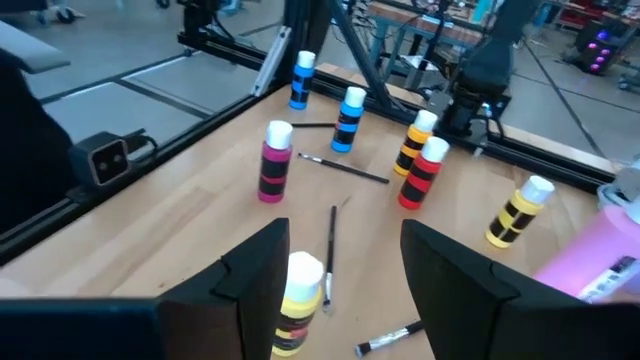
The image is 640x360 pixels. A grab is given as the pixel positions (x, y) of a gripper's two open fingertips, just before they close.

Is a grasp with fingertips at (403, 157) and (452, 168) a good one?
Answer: Yes

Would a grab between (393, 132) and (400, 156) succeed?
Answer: No

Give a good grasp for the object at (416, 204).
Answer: [[408, 154], [447, 171]]

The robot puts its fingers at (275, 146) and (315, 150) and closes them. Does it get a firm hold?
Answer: No

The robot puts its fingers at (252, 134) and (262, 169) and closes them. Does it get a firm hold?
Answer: No

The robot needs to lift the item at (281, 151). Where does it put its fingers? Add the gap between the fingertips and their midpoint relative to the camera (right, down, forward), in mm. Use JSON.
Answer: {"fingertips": [[255, 137], [299, 161]], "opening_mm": 63, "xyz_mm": [-46, -32, 366]}

